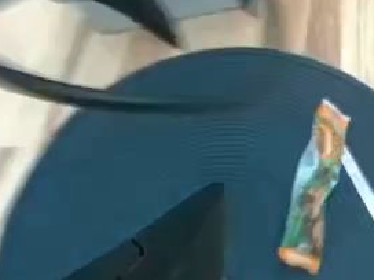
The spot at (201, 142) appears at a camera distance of 0.40 metres.
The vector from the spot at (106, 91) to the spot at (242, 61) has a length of 0.13 metres.
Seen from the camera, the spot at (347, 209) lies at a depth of 0.35 metres.
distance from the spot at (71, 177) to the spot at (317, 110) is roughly 0.22 metres
